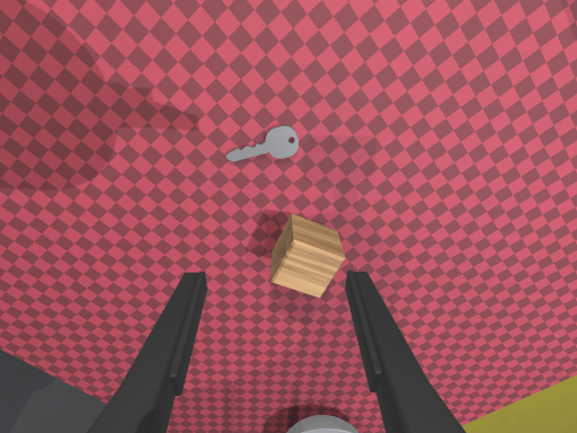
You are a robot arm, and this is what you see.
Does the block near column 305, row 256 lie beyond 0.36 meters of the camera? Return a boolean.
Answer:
False
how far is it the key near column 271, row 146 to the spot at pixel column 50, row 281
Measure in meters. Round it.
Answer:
0.20 meters
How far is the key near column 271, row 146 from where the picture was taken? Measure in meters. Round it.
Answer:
0.21 meters
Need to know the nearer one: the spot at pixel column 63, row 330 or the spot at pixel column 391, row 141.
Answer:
The spot at pixel column 391, row 141
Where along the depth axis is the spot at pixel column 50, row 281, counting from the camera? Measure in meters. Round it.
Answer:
0.26 meters
